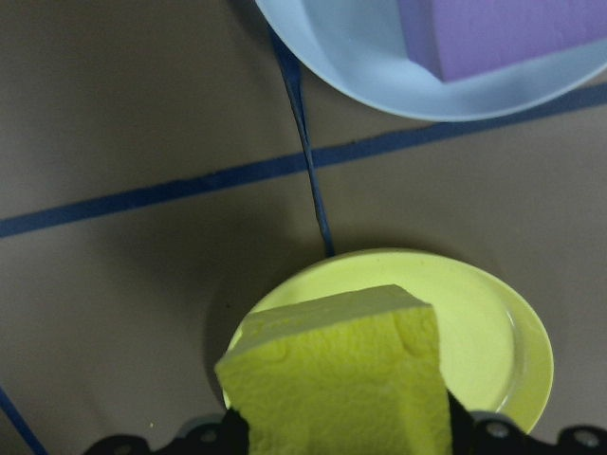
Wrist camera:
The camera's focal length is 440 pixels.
how far the surface at (11, 357) from the surface at (139, 334)
(in centimeters) Leave out the unit.
Answer:
8.7
Give a pixel on a yellow foam block, and its distance along the optical axis in centimeters.
Answer:
(337, 374), 12.5cm
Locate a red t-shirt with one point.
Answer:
no red t-shirt visible
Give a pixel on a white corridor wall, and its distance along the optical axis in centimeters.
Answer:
no white corridor wall in view
Estimate the distance that separates the surface at (389, 227) and the yellow plate located at (493, 332). (in centimeters) Leave out the unit.
Answer:
9.5
What's the range from the camera to the surface at (392, 388)? (in centimeters) Leave out the unit.
Answer:
12.4
